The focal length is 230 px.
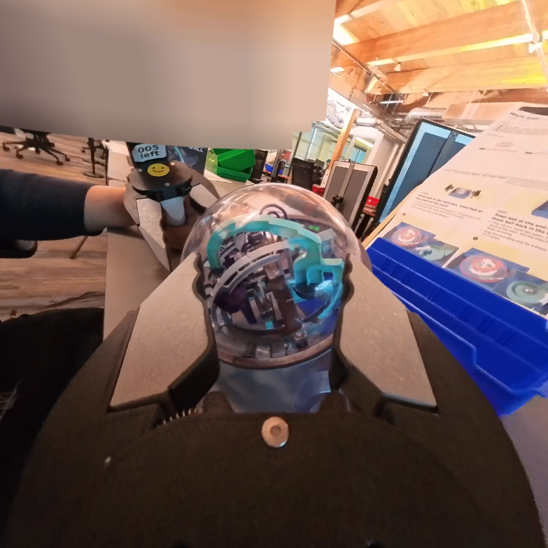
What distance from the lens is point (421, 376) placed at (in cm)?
6.6

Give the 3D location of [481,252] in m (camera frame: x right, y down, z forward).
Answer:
(0.326, -0.033, 0.361)

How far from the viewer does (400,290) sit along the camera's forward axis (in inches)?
15.41

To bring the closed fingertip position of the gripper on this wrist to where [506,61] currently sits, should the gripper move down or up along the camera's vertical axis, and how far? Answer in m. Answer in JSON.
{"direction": "up", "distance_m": 3.438}

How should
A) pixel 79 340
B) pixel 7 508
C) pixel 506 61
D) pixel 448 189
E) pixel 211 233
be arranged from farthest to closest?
pixel 506 61
pixel 448 189
pixel 79 340
pixel 7 508
pixel 211 233

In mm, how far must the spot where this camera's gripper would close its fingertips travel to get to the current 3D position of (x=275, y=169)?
2001

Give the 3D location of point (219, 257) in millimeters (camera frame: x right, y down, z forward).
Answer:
(-34, -10, 141)

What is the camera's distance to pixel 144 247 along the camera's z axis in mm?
352

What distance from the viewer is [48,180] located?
1.141ft

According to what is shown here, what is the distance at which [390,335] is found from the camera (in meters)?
0.078

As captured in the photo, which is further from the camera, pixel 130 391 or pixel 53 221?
pixel 53 221

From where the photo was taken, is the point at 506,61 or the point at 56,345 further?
the point at 506,61

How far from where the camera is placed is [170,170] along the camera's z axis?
30.0 centimetres

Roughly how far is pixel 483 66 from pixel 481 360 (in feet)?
20.328

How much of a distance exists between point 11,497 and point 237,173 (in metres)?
1.356

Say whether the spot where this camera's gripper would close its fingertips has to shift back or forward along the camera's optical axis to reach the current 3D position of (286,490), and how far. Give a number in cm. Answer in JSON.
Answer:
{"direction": "back", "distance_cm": 11.1}

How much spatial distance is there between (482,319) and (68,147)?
5915 mm

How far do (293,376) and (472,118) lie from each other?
6.307 m

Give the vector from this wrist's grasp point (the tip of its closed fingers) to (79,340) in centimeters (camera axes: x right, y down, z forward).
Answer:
(-30.2, 11.8, 20.4)

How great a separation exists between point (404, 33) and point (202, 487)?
6086 millimetres

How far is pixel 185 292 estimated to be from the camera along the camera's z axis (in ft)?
0.317

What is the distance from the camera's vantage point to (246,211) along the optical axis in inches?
5.92

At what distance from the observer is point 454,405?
0.193ft

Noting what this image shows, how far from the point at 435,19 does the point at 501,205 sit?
530.8 centimetres

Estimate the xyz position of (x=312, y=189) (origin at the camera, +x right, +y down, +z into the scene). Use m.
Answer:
(0.508, -1.116, 3.021)

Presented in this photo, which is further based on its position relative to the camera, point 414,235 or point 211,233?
point 414,235

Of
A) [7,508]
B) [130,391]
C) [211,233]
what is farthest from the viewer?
[7,508]
